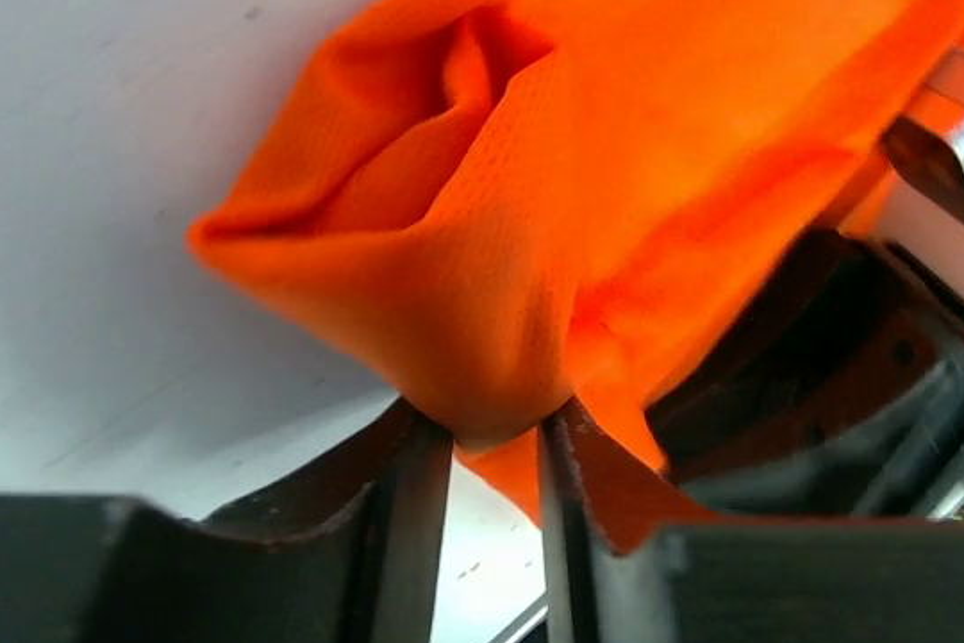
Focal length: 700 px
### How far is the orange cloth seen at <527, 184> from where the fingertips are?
5.8 centimeters.

